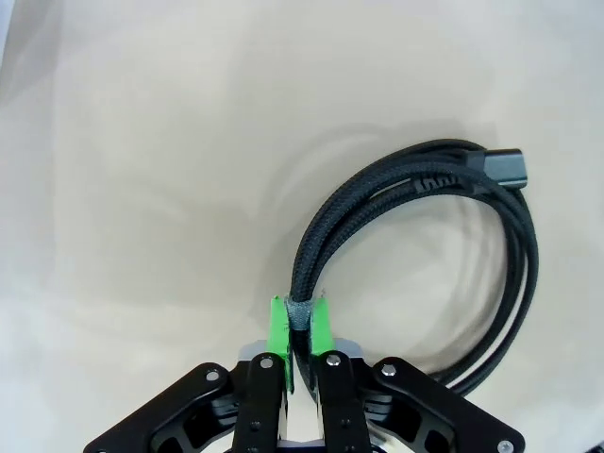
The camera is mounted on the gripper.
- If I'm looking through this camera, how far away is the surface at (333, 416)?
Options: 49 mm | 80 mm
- 80 mm
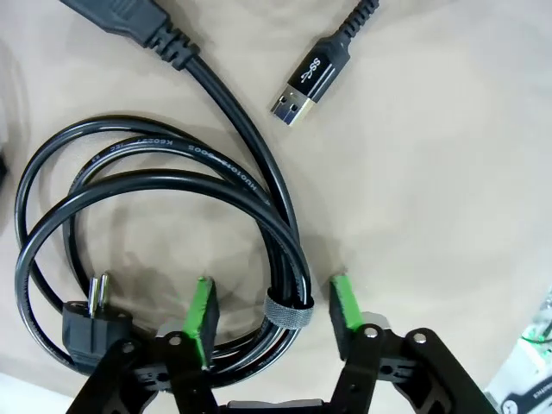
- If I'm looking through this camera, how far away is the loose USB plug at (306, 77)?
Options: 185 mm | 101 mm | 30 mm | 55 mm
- 101 mm
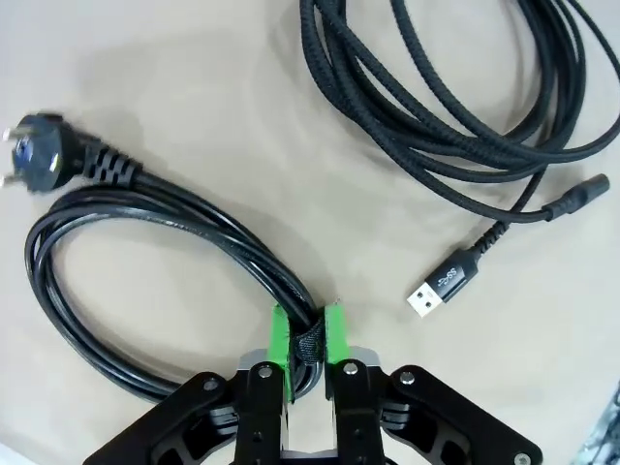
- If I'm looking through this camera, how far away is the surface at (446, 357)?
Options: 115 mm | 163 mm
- 163 mm
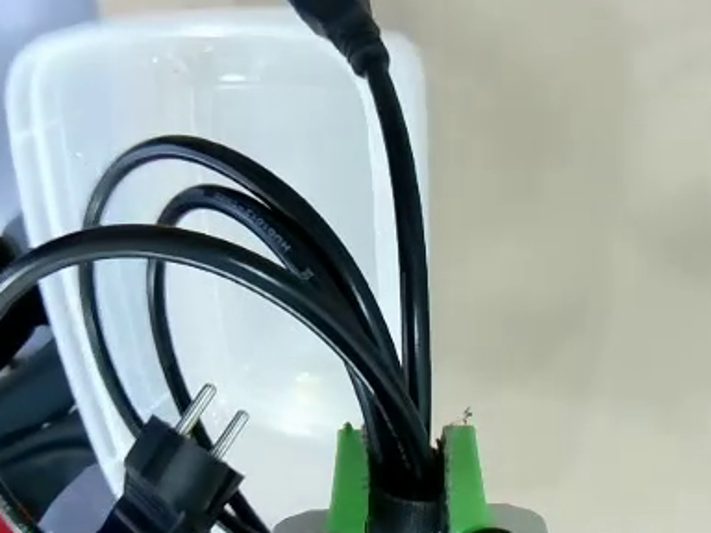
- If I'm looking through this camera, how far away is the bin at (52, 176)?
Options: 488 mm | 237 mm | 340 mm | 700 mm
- 340 mm
